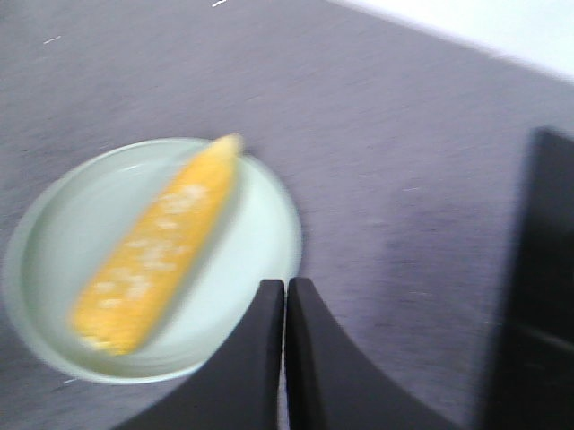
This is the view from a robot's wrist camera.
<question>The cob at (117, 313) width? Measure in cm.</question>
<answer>4.4 cm</answer>
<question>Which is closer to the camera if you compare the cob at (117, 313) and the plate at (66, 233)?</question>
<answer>the cob</answer>
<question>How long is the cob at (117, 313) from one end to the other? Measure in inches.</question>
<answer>7.3 in</answer>
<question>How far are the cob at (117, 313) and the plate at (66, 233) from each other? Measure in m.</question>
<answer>0.102 m</answer>
